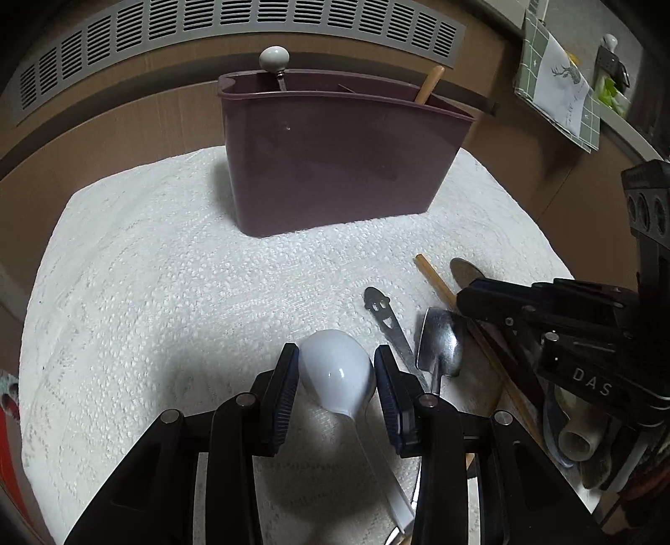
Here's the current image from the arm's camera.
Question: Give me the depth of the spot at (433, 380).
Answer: Roughly 13.8 centimetres

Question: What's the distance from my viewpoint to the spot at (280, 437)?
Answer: Roughly 7.2 centimetres

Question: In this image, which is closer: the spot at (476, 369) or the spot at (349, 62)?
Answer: The spot at (476, 369)

